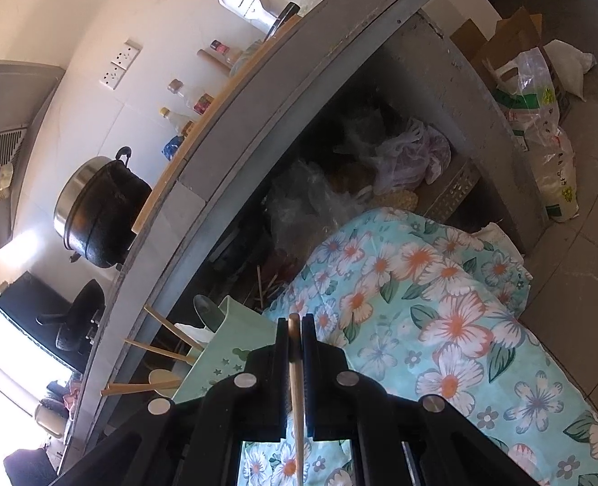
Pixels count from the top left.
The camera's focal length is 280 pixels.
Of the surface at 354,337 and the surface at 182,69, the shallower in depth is the surface at 354,337.
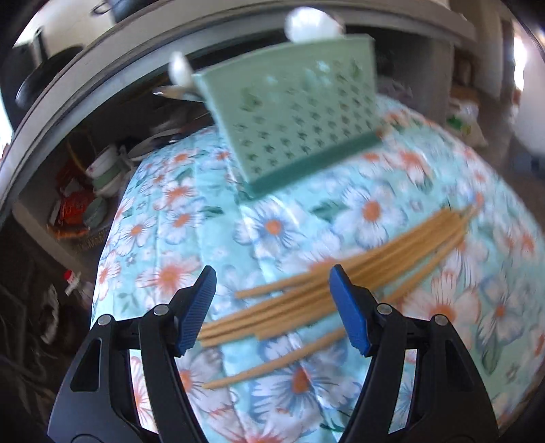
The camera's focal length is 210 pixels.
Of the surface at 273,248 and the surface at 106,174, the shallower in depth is the surface at 273,248.
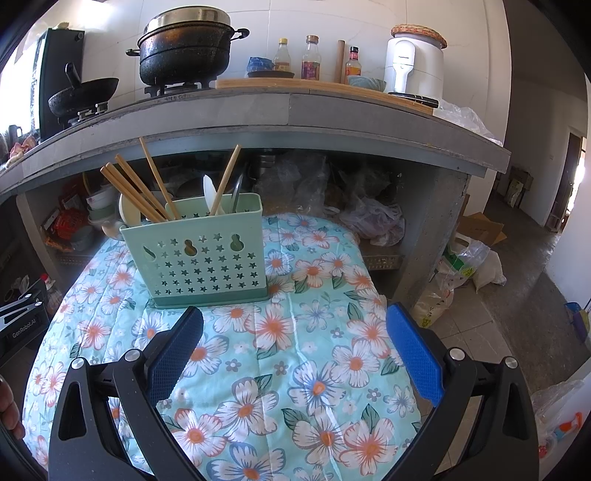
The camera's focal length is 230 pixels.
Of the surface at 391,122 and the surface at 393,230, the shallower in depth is the surface at 391,122.
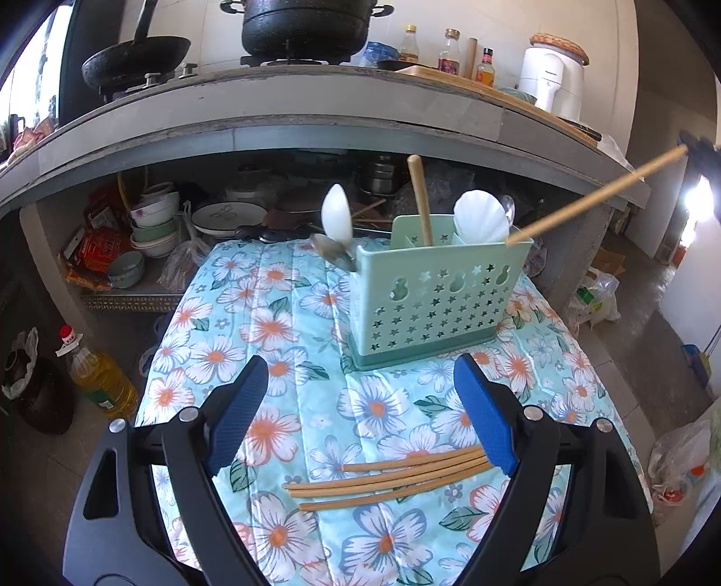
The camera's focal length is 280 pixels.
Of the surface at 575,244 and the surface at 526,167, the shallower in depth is the surface at 526,167.
